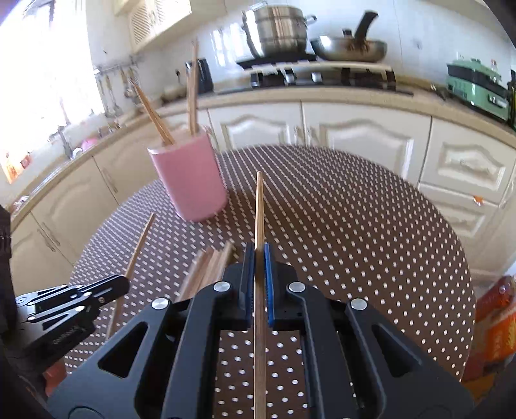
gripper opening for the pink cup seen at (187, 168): 76 mm
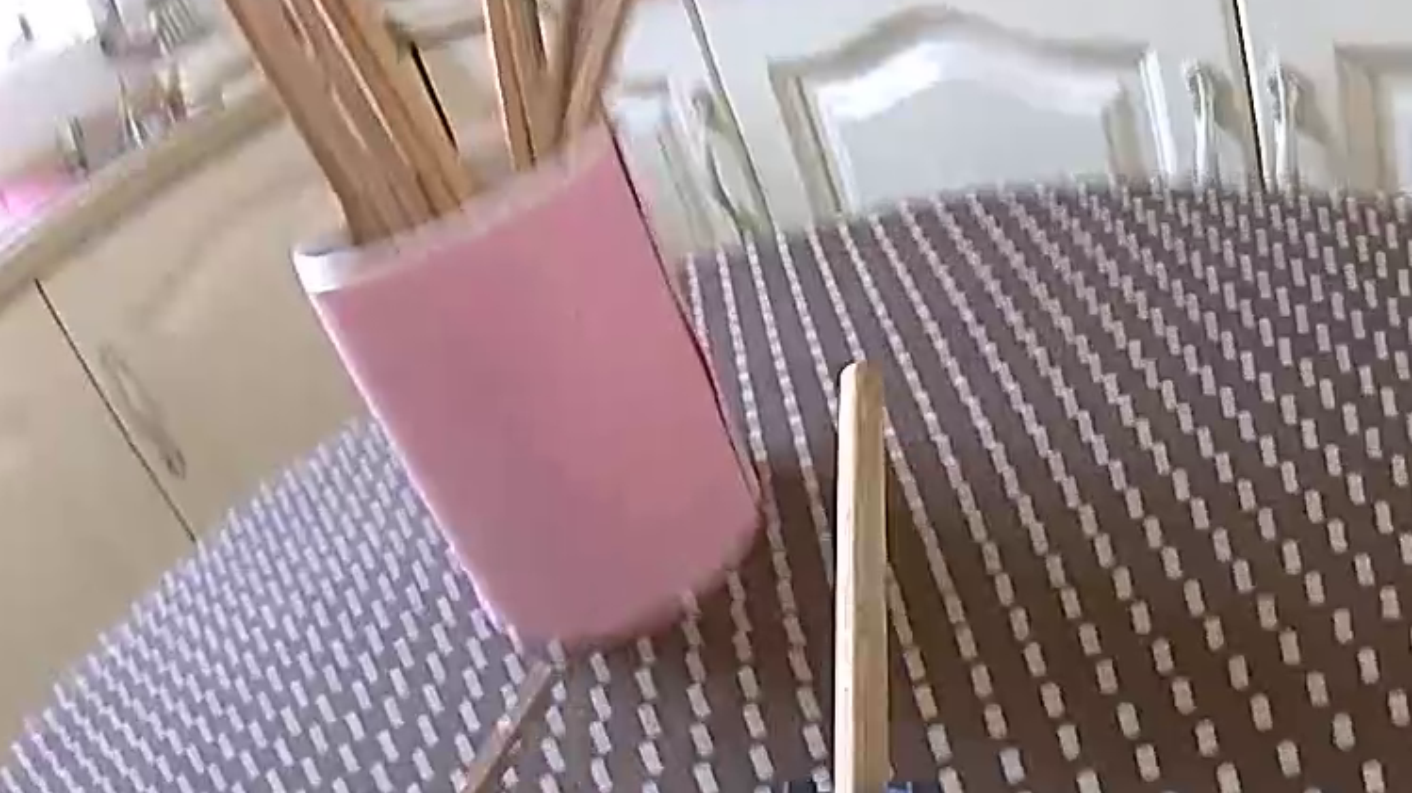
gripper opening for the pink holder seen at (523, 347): 75 mm
